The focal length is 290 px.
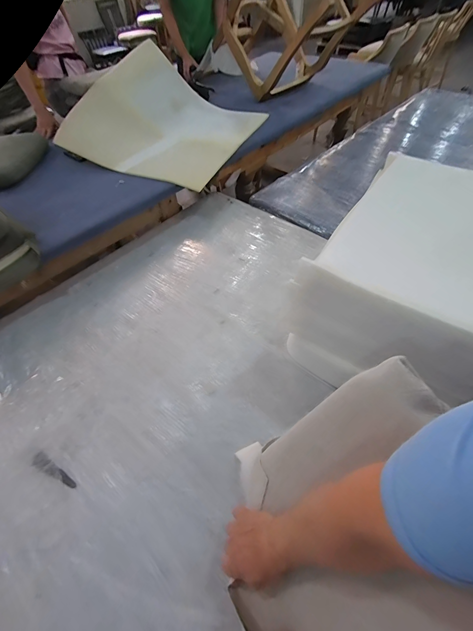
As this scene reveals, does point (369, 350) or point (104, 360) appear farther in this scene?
point (104, 360)

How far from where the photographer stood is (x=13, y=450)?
659mm

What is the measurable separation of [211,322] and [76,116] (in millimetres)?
1073

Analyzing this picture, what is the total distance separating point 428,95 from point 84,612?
294.8 cm

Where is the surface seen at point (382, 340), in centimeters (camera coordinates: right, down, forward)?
(25.7, 4.5, 50.3)

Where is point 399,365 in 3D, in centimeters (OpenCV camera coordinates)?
(19.5, 6.0, 34.1)

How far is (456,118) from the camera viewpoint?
1662 mm

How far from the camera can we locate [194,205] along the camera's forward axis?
1.21m

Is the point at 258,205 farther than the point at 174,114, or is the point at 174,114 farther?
the point at 174,114

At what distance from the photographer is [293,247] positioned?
3.394 ft

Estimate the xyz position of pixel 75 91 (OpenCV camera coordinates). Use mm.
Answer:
(-774, -1079, 1373)

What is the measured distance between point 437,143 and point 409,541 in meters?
1.99

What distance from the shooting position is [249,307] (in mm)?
893

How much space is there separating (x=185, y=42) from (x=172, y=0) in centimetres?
19.7

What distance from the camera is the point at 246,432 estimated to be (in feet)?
2.16

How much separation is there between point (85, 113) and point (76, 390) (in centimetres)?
113.0

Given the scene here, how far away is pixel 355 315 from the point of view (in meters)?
0.51

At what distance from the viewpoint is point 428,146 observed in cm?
155.8

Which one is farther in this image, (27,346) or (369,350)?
(27,346)

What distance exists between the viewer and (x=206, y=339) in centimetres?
82.4

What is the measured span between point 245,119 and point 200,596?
1.70 meters

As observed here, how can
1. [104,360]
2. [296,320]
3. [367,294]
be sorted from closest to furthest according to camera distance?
[367,294] < [296,320] < [104,360]

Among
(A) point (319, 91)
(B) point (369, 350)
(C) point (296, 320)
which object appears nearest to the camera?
(B) point (369, 350)
